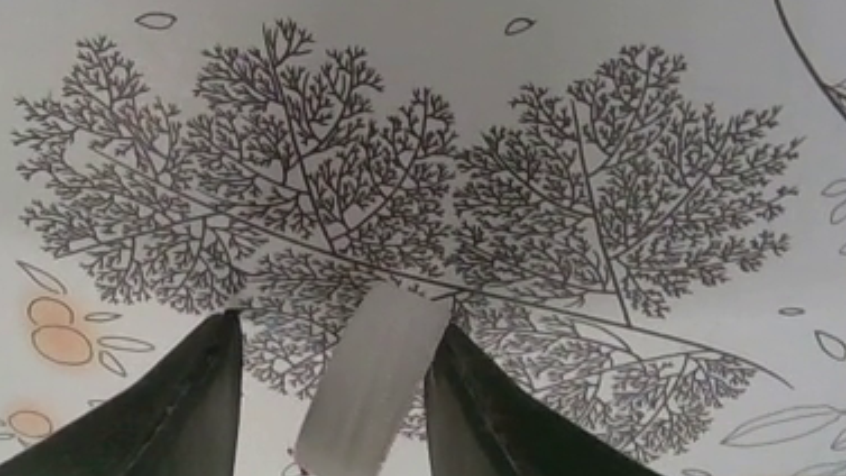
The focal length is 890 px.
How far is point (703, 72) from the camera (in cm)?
12.4
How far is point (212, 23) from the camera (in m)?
0.124
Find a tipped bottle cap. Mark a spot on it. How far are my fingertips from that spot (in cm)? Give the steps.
Where the fingertips would meet: pixel (330, 337), depth ~ 14.9 cm
Tipped bottle cap: pixel (371, 389), depth ~ 13.7 cm
Forward = object depth - fingertip depth = 13.7 - 14.9 = -1.2 cm
Right of the fingertips ~ 0.6 cm
Down from the fingertips ~ 0.7 cm
Total distance = sqrt(forward**2 + right**2 + down**2) = sqrt((-1.2)**2 + 0.6**2 + 0.7**2) = 1.5 cm
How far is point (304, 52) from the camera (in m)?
0.126
